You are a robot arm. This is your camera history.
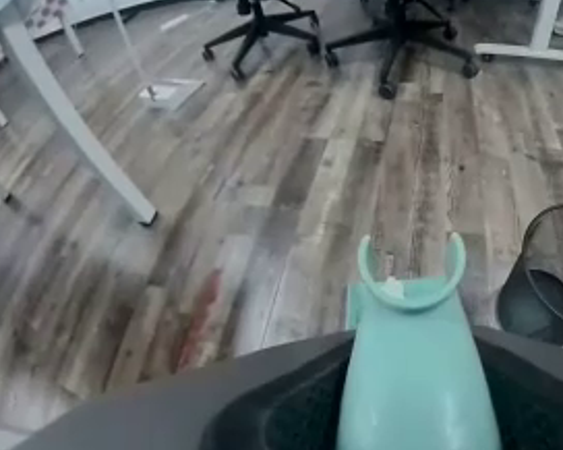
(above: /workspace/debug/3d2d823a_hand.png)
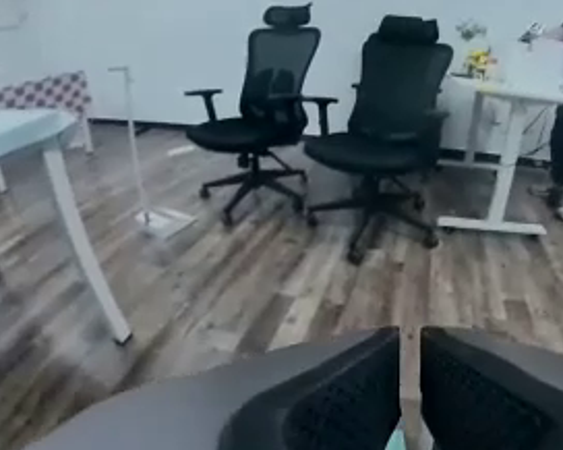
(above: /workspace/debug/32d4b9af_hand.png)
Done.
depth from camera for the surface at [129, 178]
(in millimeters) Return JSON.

{"estimate_mm": 2397}

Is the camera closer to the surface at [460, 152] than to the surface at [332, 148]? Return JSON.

{"estimate": false}

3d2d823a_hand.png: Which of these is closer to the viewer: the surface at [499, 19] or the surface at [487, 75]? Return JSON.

{"estimate": "surface at [487, 75]"}

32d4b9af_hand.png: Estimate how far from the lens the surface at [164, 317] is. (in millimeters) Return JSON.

{"estimate_mm": 1229}

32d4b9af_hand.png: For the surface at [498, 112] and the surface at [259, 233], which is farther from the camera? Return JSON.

{"estimate": "surface at [498, 112]"}

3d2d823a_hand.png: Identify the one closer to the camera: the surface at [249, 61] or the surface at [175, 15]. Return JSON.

{"estimate": "surface at [249, 61]"}

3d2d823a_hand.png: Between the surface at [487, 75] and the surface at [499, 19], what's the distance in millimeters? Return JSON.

{"estimate_mm": 698}

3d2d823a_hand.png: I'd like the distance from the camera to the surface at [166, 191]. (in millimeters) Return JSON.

{"estimate_mm": 1139}

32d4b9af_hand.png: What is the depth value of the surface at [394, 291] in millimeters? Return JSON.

{"estimate_mm": 1173}

